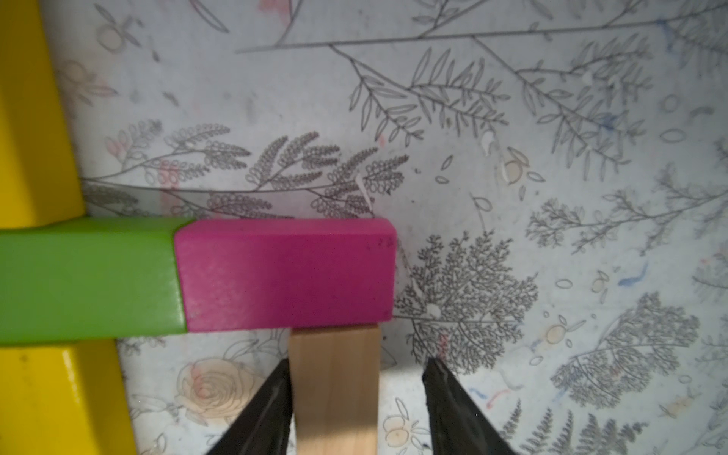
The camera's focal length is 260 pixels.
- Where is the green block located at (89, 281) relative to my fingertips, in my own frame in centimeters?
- 7.1 cm left / 4.7 cm up / 1.0 cm back
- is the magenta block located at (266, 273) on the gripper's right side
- No
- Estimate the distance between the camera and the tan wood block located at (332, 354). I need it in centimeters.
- 8.2 cm
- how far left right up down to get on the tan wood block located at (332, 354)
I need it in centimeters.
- 1.0 cm left / 1.7 cm up
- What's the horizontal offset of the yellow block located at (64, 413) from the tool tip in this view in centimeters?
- 9.1 cm left
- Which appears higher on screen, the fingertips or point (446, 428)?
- The fingertips
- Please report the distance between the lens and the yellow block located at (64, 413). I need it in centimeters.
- 7.7 cm
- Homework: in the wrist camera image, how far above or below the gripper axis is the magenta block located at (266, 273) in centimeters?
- 4.5 cm up
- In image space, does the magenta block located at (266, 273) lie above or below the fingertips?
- Above
